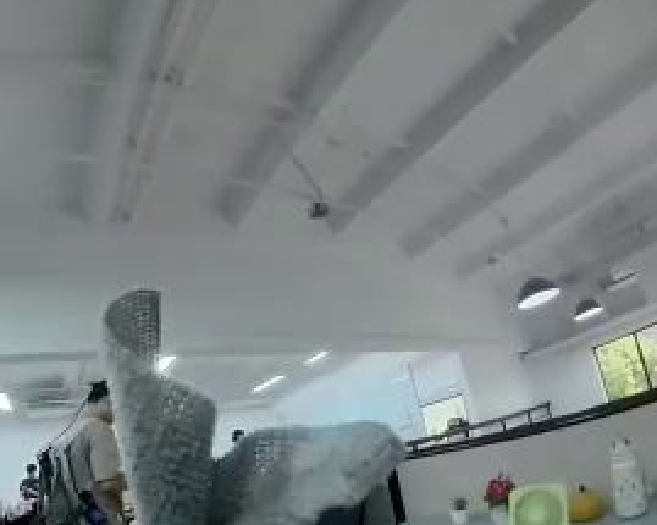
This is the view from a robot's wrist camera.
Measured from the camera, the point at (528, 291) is 4.3 m away.
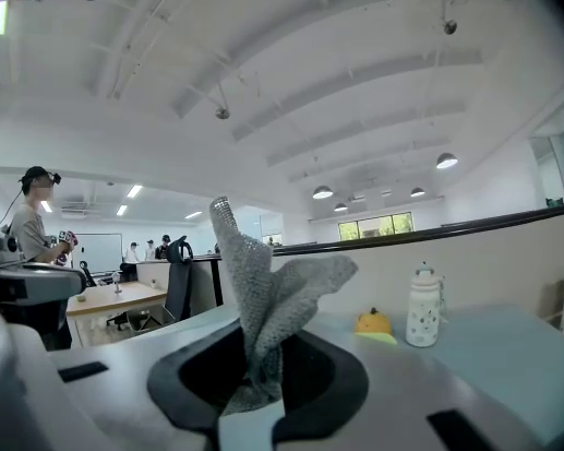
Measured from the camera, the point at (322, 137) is 4.0 m away.
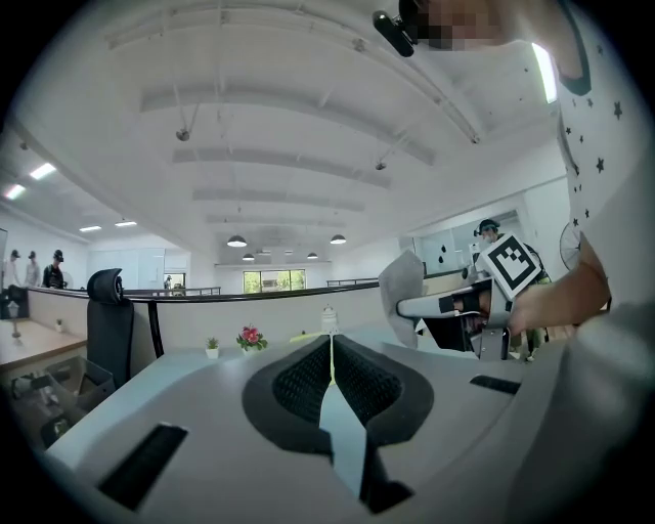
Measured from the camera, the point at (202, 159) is 2.3 m away.
